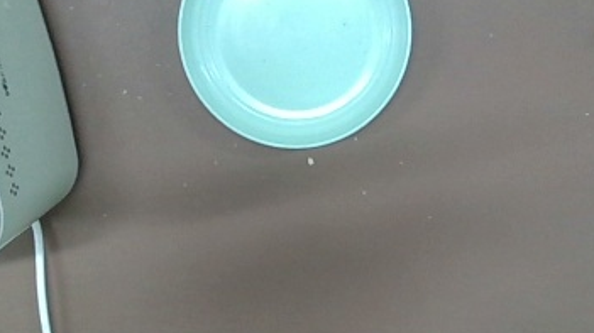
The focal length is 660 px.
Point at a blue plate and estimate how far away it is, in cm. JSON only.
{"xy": [293, 12], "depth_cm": 57.3}
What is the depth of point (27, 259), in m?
0.606
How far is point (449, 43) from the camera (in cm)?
59.0
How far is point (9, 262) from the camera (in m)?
0.606
